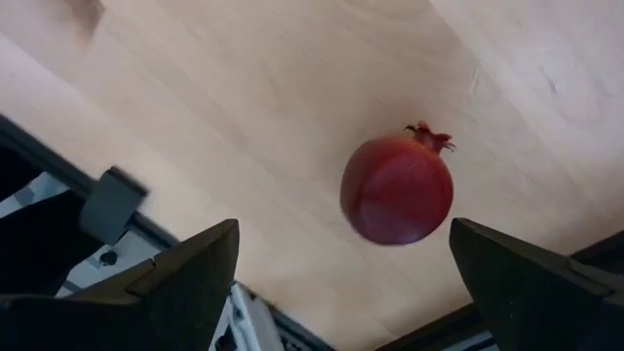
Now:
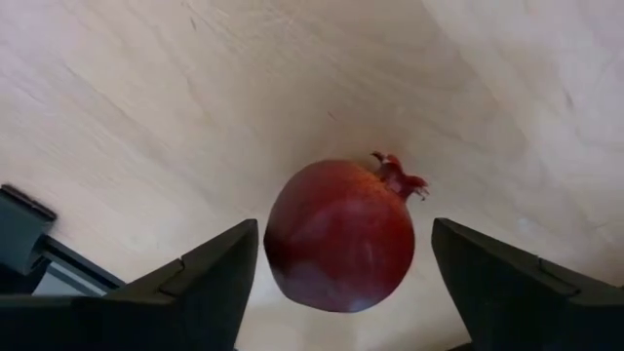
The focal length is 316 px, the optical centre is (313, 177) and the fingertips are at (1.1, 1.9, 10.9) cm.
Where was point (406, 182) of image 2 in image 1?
[436, 139]
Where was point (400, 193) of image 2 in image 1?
[433, 149]
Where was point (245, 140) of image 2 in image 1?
[312, 126]
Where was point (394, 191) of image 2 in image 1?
[429, 148]
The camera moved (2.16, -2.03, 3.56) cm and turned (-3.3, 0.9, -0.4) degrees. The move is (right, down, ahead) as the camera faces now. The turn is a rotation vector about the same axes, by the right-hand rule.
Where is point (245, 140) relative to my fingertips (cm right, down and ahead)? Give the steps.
Same point in image 1: (312, 126)
Lens distortion: small
With the camera's turn undone = (312, 126) rotated by (3.3, -0.9, 0.4) degrees = (307, 107)
Parallax in x = 307 - 245 = 62 px
Pixels from centre = 307 - 313 = -6 px
Depth = (focal length * move right - pixels from centre * move ahead) / parallax = (316 * 2.16 - (-6) * 3.56) / 62 = (682.56 - (-21.36)) / 62 = 703.92 / 62 = 11.4 cm
Right of the camera = (x - centre x) * depth / focal length = (245 - 313) * 11.4 / 316 = -2.5 cm
Down from the camera = (y - centre y) * depth / focal length = (140 - 177) * 11.4 / 316 = -1.3 cm
From the fingertips = (right, down, depth) - fingertips = (-2.5, -1.3, 11.4) - (1.1, 1.9, 10.9) = (-3.6, -3.2, 0.5) cm
Is that point where the fingertips would close? no
